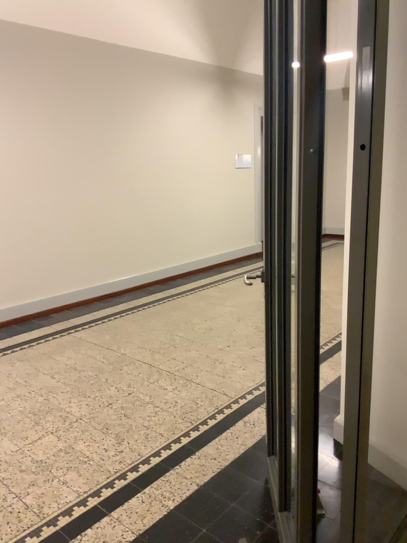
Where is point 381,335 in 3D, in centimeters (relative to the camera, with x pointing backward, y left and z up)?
(-125, -50, -19)

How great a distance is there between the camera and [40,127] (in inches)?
188

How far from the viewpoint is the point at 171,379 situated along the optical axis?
336 centimetres

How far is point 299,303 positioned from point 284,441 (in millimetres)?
1044

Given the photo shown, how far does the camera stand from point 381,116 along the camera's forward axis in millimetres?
1085

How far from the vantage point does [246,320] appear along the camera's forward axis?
4.61 m

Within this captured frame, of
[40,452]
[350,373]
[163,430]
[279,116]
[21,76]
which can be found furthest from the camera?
[21,76]

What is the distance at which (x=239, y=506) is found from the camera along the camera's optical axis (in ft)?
6.65

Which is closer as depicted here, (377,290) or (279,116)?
(377,290)

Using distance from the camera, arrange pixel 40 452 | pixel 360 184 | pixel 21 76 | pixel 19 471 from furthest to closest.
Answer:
pixel 21 76
pixel 40 452
pixel 19 471
pixel 360 184

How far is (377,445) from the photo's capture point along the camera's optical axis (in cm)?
144

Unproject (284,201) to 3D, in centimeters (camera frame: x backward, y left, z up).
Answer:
(-185, -33, 26)

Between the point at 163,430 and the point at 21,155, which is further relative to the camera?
the point at 21,155

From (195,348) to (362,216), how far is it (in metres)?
2.99

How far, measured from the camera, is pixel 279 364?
2107 mm

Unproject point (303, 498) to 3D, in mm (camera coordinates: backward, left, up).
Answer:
(-1364, -304, -705)

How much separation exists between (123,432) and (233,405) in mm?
743

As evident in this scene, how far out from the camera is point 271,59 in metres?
1.58

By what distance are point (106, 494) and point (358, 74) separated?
2.08 m

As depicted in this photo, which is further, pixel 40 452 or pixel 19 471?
pixel 40 452

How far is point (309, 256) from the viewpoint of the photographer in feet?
4.05

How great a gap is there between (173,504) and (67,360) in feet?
6.43

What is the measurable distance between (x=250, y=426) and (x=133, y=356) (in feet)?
4.63
